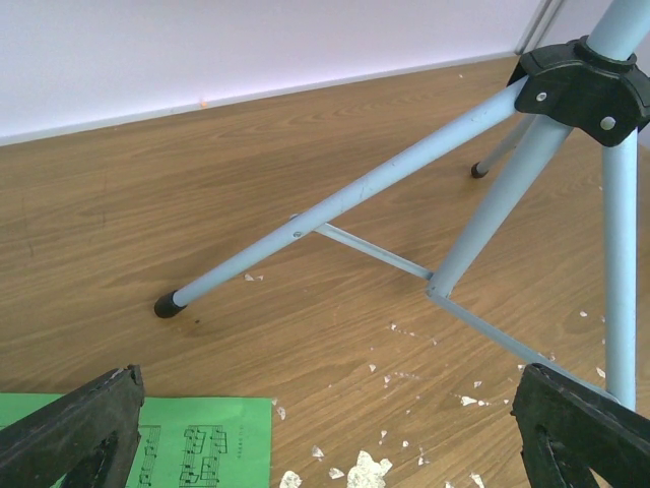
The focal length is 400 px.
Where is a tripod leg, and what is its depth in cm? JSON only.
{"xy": [542, 139], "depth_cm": 21.5}
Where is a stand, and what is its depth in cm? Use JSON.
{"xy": [585, 83], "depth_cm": 17.7}
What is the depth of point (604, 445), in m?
0.06
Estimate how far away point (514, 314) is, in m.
0.39
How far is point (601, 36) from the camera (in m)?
0.17
